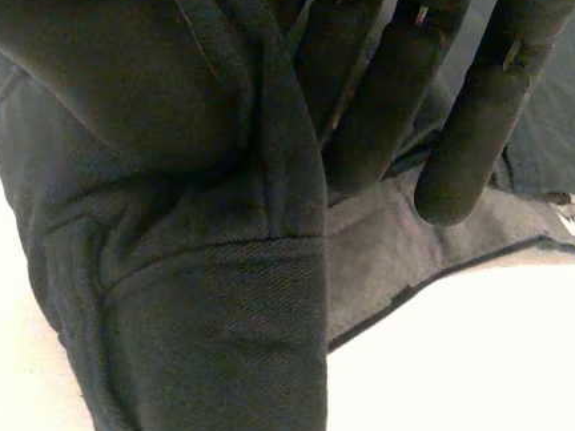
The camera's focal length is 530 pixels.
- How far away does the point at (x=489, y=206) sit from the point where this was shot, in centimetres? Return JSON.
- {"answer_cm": 22.2}
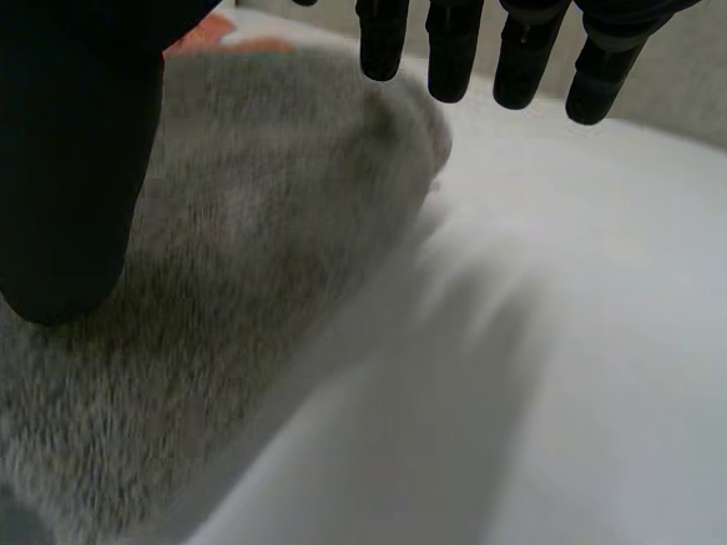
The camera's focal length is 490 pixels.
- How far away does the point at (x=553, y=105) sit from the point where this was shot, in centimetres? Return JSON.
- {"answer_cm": 58.2}
